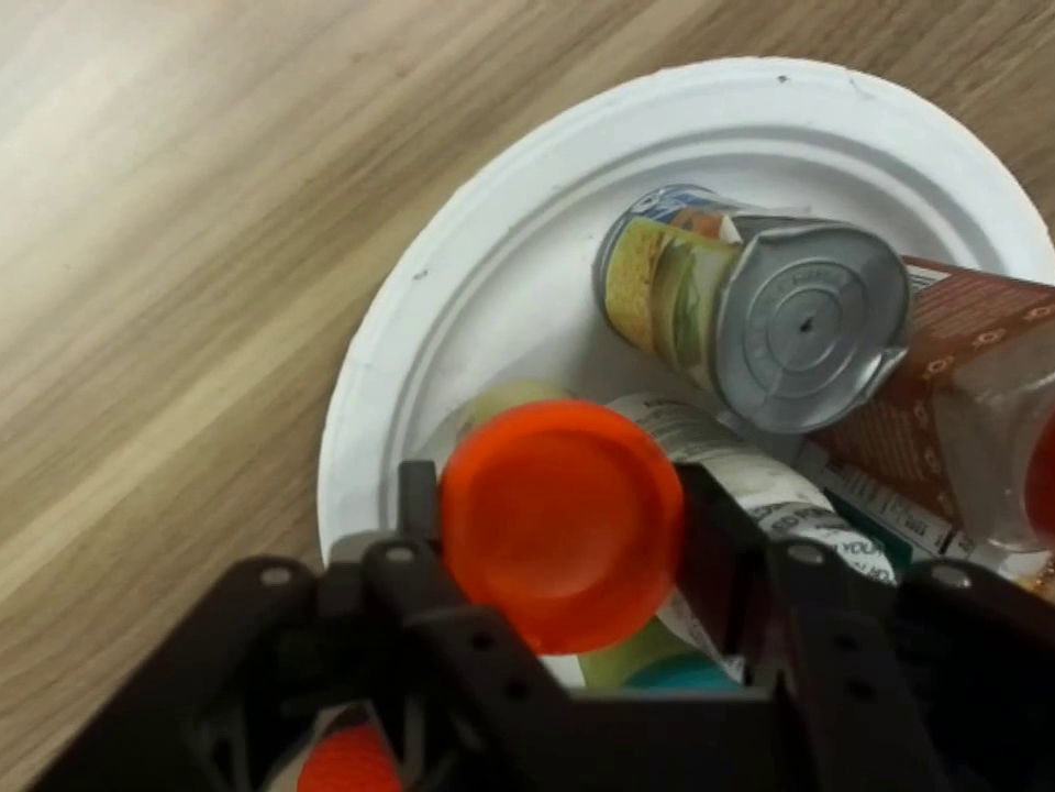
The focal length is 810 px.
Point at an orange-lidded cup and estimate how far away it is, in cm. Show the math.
Location: (563, 527)
Opposite edges: (562, 392), (562, 656)
Apparent span = 656 - 392 = 264 px
Real span ≈ 5.2 cm
Depth = focal length × real span / apparent span = 810 × 5.2 / 264 = 16.0 cm
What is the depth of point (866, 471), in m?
0.205
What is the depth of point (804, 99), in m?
0.195
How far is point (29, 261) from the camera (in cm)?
20.4
